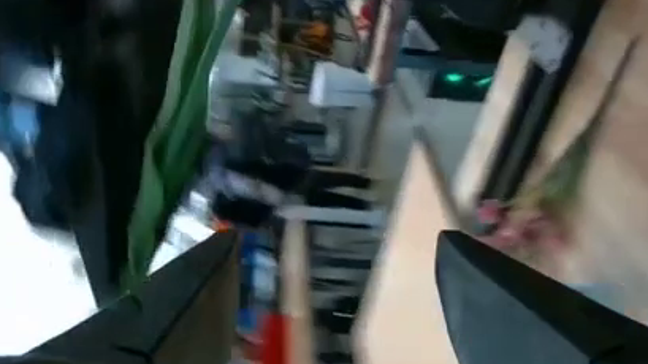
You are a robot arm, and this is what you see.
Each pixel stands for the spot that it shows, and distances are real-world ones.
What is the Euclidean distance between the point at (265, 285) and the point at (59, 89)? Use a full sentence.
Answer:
The point at (265, 285) and the point at (59, 89) sit about 453.2cm from each other.
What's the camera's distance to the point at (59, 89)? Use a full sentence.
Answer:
The point at (59, 89) is at a depth of 19.1cm.
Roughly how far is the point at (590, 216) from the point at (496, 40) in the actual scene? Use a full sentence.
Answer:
The point at (590, 216) and the point at (496, 40) are 169.8cm apart.
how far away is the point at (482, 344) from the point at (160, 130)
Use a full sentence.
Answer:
The point at (160, 130) and the point at (482, 344) sit about 15.1cm from each other.
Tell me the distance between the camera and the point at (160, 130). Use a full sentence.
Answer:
The distance from the camera to the point at (160, 130) is 19.9cm.
